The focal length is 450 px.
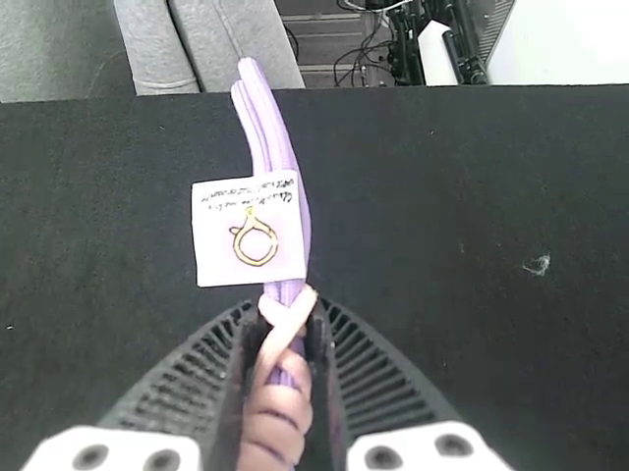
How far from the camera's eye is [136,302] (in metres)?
0.340

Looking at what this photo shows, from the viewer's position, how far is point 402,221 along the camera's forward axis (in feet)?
1.162

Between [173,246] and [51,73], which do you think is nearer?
[173,246]

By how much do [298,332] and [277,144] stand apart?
0.189 feet

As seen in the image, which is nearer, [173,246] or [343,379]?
[343,379]

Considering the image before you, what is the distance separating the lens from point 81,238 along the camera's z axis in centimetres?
36.2

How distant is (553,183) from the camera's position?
36.0cm

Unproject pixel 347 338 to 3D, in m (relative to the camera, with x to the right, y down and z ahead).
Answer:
(0.010, 0.028, 0.115)

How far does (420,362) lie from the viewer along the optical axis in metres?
0.313

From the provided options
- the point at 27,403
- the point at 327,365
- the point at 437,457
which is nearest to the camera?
the point at 437,457

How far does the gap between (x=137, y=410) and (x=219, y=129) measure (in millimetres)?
334

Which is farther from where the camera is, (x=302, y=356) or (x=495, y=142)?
(x=495, y=142)

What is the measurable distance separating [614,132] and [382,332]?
0.859 feet

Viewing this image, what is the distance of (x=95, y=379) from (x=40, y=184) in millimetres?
176

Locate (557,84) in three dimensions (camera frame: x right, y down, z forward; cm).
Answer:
(22.1, -12.8, 39.7)

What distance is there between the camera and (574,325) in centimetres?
31.8

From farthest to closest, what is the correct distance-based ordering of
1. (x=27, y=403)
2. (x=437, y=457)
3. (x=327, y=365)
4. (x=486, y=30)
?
(x=486, y=30)
(x=27, y=403)
(x=327, y=365)
(x=437, y=457)

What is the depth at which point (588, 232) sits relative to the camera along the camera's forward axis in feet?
1.126

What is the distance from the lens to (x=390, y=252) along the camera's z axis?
345mm

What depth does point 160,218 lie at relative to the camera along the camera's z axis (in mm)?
366

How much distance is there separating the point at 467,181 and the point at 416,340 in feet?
0.453

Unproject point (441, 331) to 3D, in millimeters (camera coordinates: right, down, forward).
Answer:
(95, 74, 320)

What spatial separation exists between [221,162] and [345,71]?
1017 millimetres
